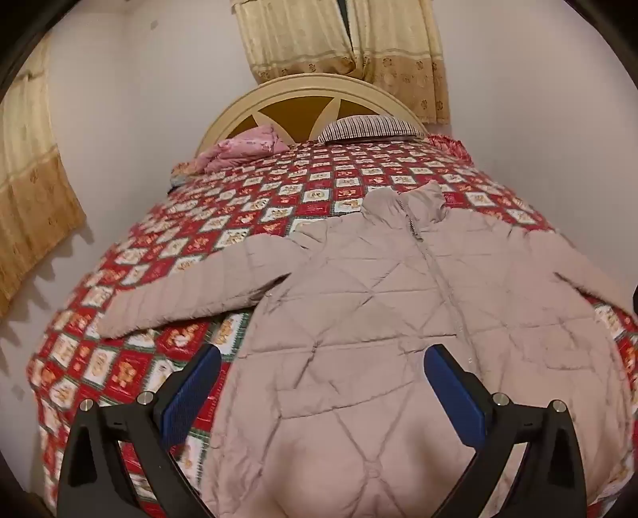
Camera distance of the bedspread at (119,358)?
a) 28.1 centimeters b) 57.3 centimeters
a
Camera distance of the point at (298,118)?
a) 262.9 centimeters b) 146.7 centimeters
b
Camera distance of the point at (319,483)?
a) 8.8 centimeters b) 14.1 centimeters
b
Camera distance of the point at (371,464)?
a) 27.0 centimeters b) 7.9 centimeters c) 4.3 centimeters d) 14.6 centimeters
d
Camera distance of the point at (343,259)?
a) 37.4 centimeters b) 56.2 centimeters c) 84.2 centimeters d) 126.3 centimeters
a
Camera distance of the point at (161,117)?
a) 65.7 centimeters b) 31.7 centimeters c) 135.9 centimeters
c
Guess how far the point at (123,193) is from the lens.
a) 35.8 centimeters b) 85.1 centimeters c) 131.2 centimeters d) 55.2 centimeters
c
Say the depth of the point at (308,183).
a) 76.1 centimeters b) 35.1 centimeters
a
